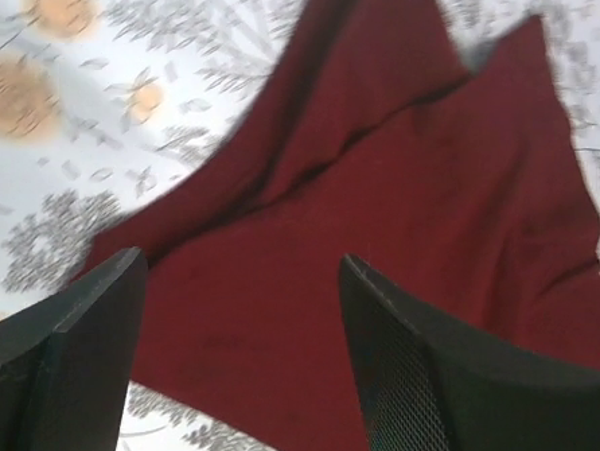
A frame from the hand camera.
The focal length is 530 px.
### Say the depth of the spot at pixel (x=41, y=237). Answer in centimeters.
20.9 cm

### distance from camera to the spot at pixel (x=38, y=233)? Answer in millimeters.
207 mm

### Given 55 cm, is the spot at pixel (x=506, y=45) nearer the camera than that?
yes

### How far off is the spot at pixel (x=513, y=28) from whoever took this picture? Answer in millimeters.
278 mm

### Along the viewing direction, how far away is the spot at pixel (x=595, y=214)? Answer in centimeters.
33.9 cm

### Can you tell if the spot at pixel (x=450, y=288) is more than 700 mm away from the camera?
no

